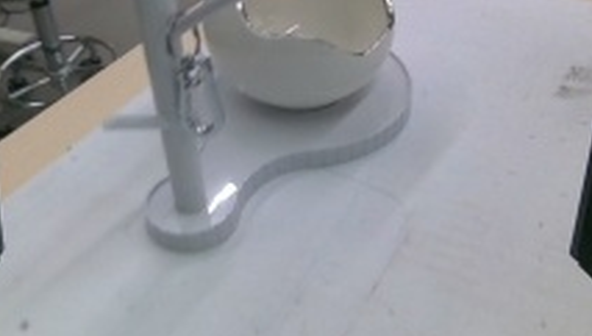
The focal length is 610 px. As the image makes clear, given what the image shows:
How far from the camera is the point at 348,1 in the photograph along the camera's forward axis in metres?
0.455

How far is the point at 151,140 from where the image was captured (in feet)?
1.440

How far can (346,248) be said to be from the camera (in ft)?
1.191

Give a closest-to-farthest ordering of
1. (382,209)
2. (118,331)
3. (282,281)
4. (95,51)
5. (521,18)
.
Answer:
(118,331) < (282,281) < (382,209) < (521,18) < (95,51)

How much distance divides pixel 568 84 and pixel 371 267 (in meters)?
0.242

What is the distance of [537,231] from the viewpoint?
0.373 metres

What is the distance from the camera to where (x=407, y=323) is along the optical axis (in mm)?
326

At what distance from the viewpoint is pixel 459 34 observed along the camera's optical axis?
54.2cm

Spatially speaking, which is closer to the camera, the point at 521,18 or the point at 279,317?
the point at 279,317

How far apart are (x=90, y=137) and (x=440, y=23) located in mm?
327

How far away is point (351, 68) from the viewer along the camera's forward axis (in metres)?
0.392

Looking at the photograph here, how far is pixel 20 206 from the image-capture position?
388 millimetres

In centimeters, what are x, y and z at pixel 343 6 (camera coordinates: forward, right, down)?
(45.8, 3.5, -12.3)

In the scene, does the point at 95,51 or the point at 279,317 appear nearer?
the point at 279,317

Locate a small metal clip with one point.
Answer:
(195, 90)

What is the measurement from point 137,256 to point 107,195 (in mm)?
60

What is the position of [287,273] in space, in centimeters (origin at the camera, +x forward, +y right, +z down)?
(34.9, -0.6, 5.9)

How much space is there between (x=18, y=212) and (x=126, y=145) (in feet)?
0.295
